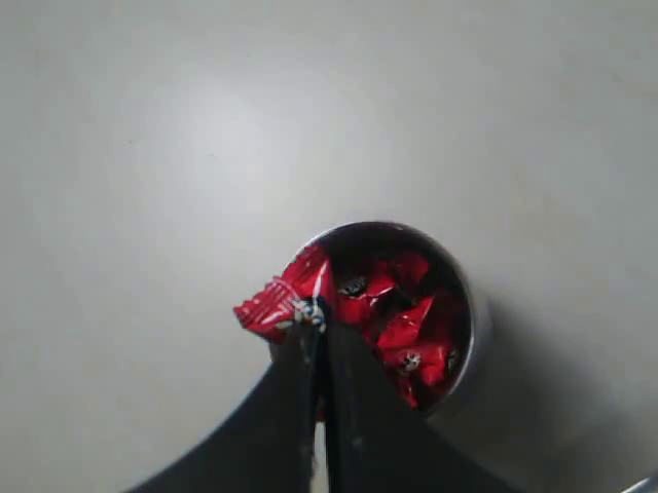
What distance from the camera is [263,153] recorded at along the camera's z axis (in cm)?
28.1

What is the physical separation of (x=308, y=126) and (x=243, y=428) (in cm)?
21.9

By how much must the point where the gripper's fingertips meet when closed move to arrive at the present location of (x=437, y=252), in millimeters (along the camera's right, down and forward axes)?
(36, -23, 45)

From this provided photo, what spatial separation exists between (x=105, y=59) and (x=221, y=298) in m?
0.195

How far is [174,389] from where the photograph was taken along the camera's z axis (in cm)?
25.9

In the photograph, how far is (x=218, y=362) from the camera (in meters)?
0.256

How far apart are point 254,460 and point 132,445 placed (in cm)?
22.8

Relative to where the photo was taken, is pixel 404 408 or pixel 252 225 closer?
pixel 404 408

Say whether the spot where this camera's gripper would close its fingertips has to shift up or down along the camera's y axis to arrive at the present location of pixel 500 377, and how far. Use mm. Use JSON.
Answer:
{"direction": "down", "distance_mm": 31}

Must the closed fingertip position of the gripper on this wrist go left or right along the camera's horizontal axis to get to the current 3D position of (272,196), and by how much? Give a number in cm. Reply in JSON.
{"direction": "left", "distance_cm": 2.9}

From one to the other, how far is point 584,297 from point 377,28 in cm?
17.2

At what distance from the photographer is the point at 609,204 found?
0.704 ft

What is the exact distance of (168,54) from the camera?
1.071 ft

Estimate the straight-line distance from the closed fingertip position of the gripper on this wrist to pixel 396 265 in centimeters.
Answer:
6.1

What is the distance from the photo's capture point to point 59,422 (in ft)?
0.905

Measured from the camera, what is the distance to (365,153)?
0.260m

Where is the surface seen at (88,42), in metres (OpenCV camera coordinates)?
(-0.165, -0.127, 0.355)

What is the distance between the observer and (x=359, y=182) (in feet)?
0.842

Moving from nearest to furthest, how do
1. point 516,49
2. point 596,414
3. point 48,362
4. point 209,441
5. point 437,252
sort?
1. point 209,441
2. point 437,252
3. point 596,414
4. point 516,49
5. point 48,362

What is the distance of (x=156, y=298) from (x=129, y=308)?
0.060 ft

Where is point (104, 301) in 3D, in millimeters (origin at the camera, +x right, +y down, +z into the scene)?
(-126, 43, 289)

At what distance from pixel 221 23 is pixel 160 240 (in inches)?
5.57

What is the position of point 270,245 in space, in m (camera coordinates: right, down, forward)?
(-0.030, 0.011, 0.264)

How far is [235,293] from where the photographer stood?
0.864 feet

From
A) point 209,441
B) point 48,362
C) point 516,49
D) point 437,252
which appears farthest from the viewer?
point 48,362

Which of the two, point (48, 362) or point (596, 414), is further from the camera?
point (48, 362)
